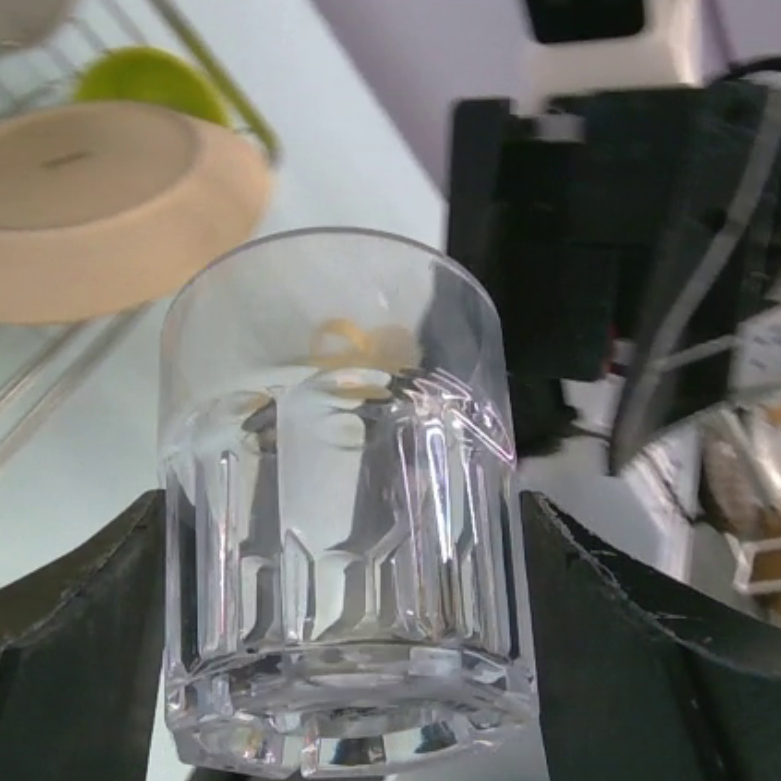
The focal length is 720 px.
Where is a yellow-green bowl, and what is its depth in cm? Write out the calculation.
Location: (143, 74)
Endpoints: (86, 69), (217, 91)
Span in pixels = sqrt((217 - 86)^2 + (91 - 69)^2) = 133 px
True span: about 8.1 cm
Depth = focal length * true span / span in pixels = 720 * 8.1 / 133 = 43.8 cm
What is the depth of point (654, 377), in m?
0.203
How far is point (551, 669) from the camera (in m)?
0.111
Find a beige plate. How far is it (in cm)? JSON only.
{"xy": [72, 213], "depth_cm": 33.8}
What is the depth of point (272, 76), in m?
0.684
